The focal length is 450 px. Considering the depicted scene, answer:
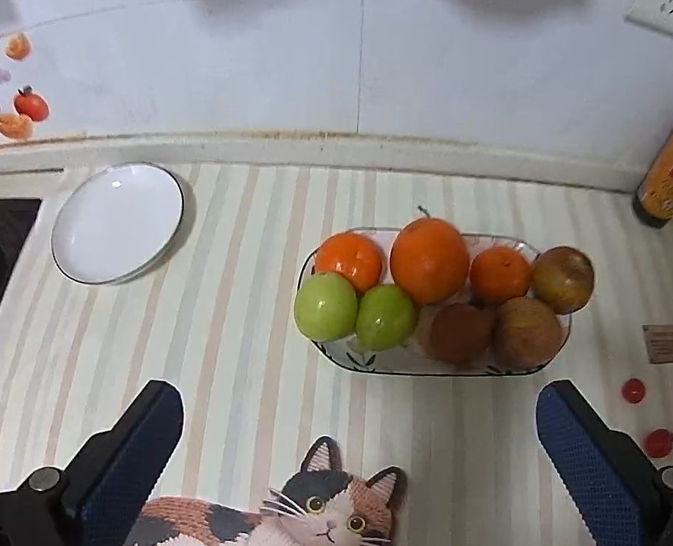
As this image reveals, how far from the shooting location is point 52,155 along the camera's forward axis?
1.776ft

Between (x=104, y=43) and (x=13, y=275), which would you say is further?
(x=13, y=275)

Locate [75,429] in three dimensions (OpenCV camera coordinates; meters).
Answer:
(-0.265, 0.161, 0.382)

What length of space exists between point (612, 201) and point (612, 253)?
0.091m

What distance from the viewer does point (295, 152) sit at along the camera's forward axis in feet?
1.752

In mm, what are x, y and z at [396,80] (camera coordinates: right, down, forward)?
(63, -205, 445)

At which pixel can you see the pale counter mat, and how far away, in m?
(236, 342), 0.434 m

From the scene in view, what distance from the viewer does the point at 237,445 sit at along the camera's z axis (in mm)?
382

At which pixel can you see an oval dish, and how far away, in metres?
(427, 368), 0.400 metres

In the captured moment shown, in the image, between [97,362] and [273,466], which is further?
[97,362]

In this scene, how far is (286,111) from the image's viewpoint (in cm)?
49.4

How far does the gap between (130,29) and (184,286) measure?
28.7cm

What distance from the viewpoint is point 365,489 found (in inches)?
14.23

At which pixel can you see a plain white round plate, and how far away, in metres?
(117, 223), 0.502 metres

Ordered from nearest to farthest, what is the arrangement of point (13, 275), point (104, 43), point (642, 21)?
point (642, 21) → point (104, 43) → point (13, 275)

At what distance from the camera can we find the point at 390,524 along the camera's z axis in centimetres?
34.5

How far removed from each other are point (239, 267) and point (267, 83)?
0.205 metres

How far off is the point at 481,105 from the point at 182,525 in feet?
1.723

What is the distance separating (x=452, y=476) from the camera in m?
0.365

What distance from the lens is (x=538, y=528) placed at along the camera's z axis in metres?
0.332
